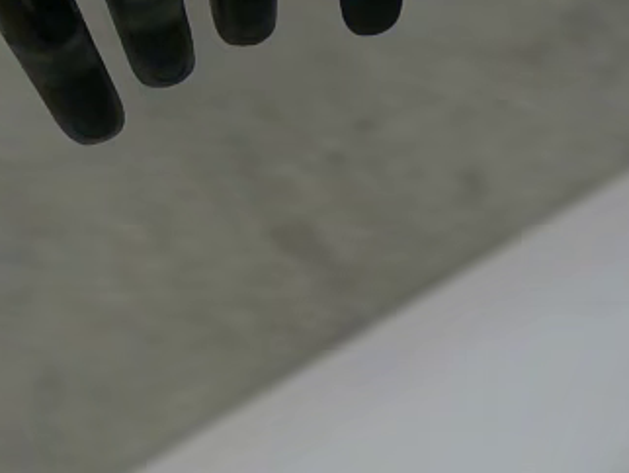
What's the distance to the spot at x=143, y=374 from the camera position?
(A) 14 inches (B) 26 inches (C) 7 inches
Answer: (B) 26 inches
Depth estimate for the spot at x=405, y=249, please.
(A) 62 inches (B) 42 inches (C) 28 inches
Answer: (C) 28 inches
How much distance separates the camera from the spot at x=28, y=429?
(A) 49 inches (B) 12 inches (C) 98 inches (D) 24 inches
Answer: (D) 24 inches
